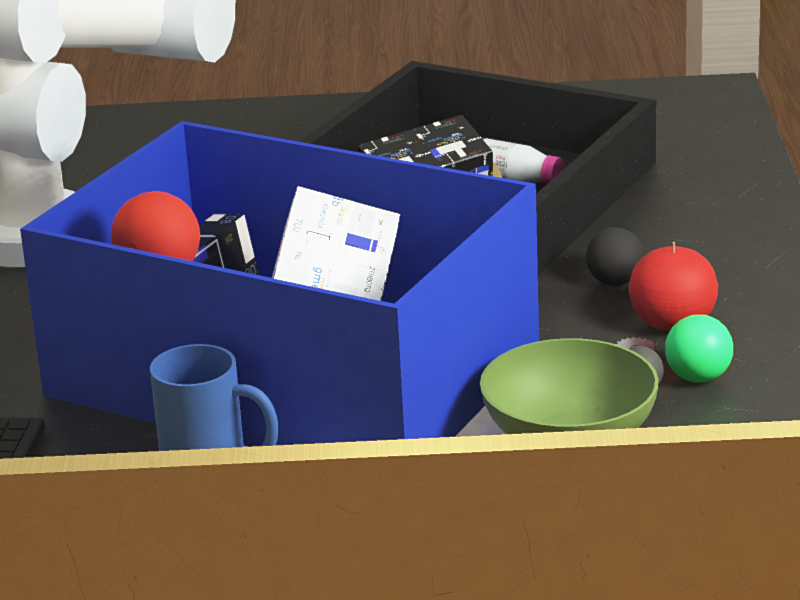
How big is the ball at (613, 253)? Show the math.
True size ≈ 5.6 cm
Edge pixels: (599, 280), (627, 230)
Apparent size = √((627 - 599)² + (280 - 230)²) = 57 px
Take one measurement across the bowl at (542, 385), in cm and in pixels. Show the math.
True size ≈ 15.2 cm
Edge pixels: (481, 389), (657, 380)
Apparent size = √((657 - 481)² + (389 - 380)²) = 176 px
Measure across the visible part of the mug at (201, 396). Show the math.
True size ≈ 9.2 cm
Edge pixels: (153, 399), (263, 393)
Apparent size = √((263 - 153)² + (399 - 393)²) = 110 px
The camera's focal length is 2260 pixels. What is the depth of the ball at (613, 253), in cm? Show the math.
Distance from the camera = focal length · true size / apparent size = 2260 · 5.6 / 57 = 222.0 cm
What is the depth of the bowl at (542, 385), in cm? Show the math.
Distance from the camera = focal length · true size / apparent size = 2260 · 15.2 / 176 = 195.2 cm
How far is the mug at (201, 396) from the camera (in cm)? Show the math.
Distance from the camera = focal length · true size / apparent size = 2260 · 9.2 / 110 = 189.0 cm
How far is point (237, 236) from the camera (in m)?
2.150
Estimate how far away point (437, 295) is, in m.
1.893
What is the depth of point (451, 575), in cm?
150.3
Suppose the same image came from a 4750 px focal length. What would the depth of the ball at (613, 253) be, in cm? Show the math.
Distance from the camera = focal length · true size / apparent size = 4750 · 5.6 / 57 = 466.7 cm
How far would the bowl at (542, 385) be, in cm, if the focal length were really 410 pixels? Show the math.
Distance from the camera = focal length · true size / apparent size = 410 · 15.2 / 176 = 35.4 cm
